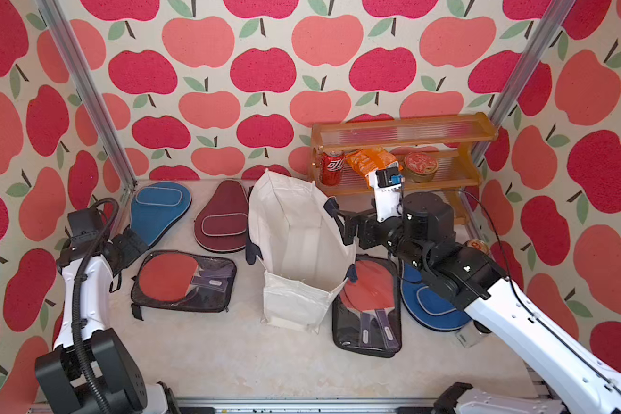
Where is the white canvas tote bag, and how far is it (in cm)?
(291, 238), 106.3 cm
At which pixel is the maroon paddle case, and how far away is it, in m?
(223, 217), 1.067 m
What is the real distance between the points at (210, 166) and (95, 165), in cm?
36.1
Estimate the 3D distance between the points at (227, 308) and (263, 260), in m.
0.227
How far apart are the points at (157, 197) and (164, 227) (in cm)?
12.3
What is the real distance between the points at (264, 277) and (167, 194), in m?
0.574
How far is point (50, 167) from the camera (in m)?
0.841
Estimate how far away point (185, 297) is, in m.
0.922
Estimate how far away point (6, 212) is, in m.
0.701
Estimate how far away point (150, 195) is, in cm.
114.3
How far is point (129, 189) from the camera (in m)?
1.270
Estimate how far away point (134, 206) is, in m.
1.109
